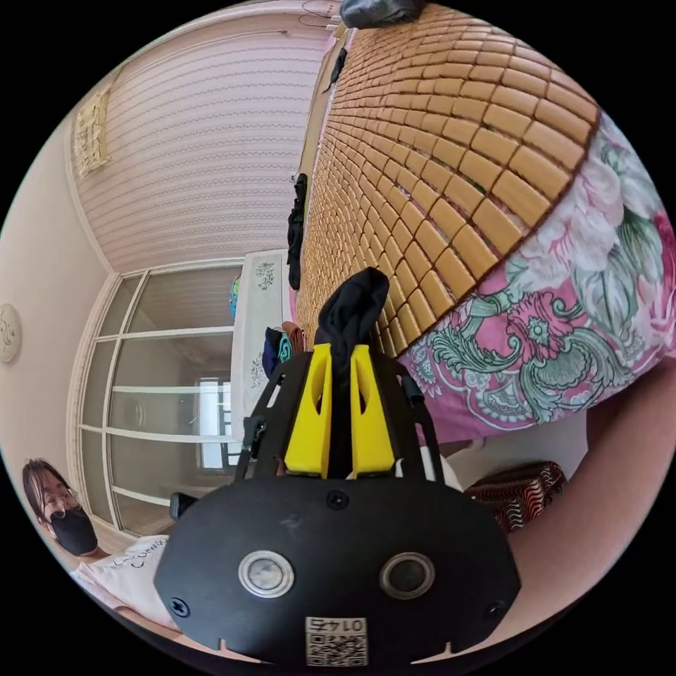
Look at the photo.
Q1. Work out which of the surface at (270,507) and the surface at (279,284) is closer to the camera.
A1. surface at (270,507)

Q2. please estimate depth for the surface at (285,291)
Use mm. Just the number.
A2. 1732

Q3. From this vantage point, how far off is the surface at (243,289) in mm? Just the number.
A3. 1704

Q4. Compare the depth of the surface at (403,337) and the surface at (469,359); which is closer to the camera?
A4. surface at (469,359)

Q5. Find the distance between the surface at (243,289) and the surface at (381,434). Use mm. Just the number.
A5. 1966

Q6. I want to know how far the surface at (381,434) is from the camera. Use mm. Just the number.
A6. 67

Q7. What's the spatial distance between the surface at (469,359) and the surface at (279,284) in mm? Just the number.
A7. 1861

